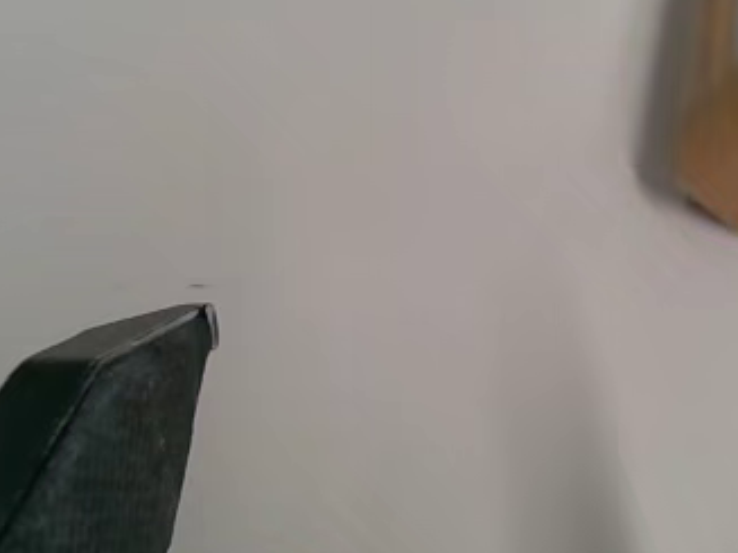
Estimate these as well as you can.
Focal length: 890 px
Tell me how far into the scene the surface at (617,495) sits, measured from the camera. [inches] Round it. 6 inches
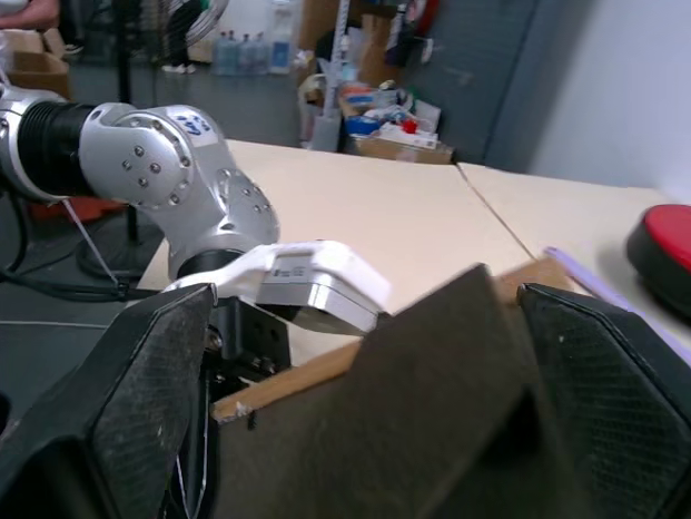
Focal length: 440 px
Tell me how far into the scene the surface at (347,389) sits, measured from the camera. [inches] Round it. 5 inches
